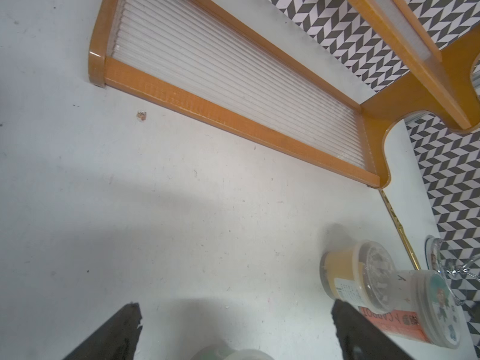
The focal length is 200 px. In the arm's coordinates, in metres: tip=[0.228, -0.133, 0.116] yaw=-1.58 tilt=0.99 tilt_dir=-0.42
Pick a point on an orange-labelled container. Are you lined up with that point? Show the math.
Orange-labelled container: at (407, 314)
Spot straight below the gripper: (162, 293)
Offset right in the image ~ 0.288 m
Offset up in the image ~ -0.026 m
Image right, in the arm's axes = (cos(yaw), sin(yaw)) = (cos(-1.58), sin(-1.58)) = (-0.009, -1.000)
Image up, in the arm's axes = (-sin(yaw), cos(yaw)) = (1.000, -0.009)
Move = offset right * image right + offset up * image up = 0.288 * (-0.009, -1.000) + (-0.026) * (1.000, -0.009) = (-0.029, -0.288) m
Goal = tip + move = (0.228, -0.133) + (-0.029, -0.288) = (0.199, -0.421) m
Distance to move = sqrt((-0.029)**2 + (-0.288)**2) = 0.289 m
Lined up (within 0.02 m)? 0.289 >= 0.02, so no
